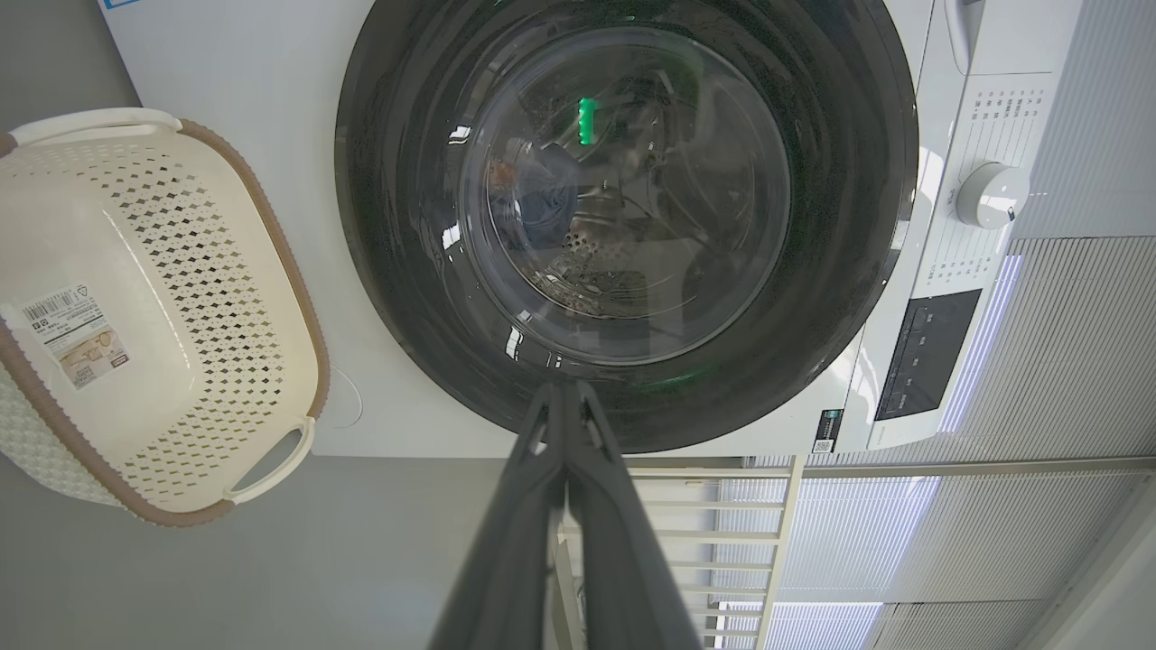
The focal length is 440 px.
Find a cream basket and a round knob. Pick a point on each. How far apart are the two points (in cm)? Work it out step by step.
Cream basket: pixel (166, 373), depth ≈ 41.2 cm
Round knob: pixel (997, 186), depth ≈ 34.2 cm
Offset across the image ≈ 75.0 cm
Depth offset = 41.2 - 34.2 = 7.0 cm
Total distance = √(offset across the image² + depth offset²) = √(75.0² + 7.0²) = 75.3 cm
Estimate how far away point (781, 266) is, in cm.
37.5
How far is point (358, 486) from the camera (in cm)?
70.1
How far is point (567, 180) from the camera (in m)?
0.406
